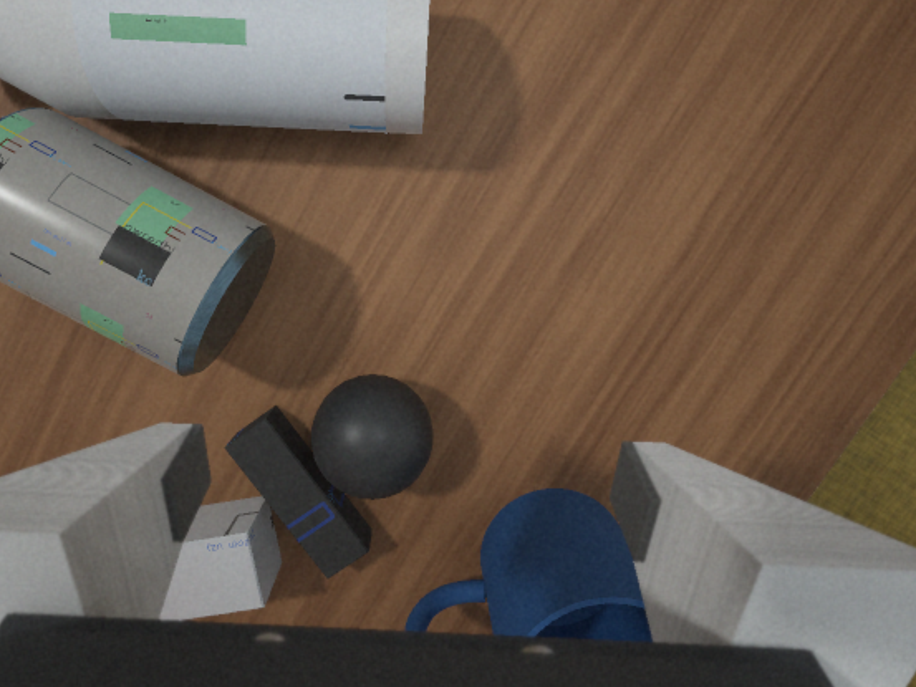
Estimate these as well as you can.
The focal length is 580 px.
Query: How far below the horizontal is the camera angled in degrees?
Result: around 77°
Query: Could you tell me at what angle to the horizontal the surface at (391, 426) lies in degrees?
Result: around 36°
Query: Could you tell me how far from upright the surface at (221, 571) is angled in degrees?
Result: around 90°
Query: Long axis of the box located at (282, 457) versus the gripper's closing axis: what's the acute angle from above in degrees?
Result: around 52°
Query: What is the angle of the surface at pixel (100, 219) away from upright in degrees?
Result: around 67°
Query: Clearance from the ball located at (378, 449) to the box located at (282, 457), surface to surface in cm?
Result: around 1.1 centimeters
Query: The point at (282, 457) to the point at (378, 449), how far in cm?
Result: around 6.2 centimeters
